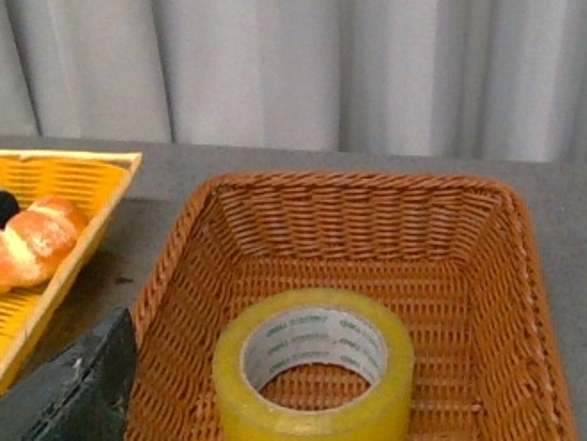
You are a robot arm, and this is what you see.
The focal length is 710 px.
depth from camera for the tape at (314, 391)
A rough figure will do. Answer in a sentence. Answer: Seen from the camera, the tape at (314, 391) lies at a depth of 45 cm.
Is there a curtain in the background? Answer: Yes, a pale grey one.
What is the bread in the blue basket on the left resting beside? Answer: The basket is yellow, not blue; a black object is beside the bread.
Distance from camera: which is greater, the spot at pixel (391, 140) or the basket at (505, 354)? Answer in a sentence. Answer: When the spot at pixel (391, 140) and the basket at (505, 354) are compared by camera distance, the farther is the spot at pixel (391, 140).
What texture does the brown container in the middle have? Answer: It has a woven, wicker-like texture.
Is distance camera to the spot at pixel (11, 213) smaller than 100 cm? Write 1 for yes and 0 for no. Answer: 1
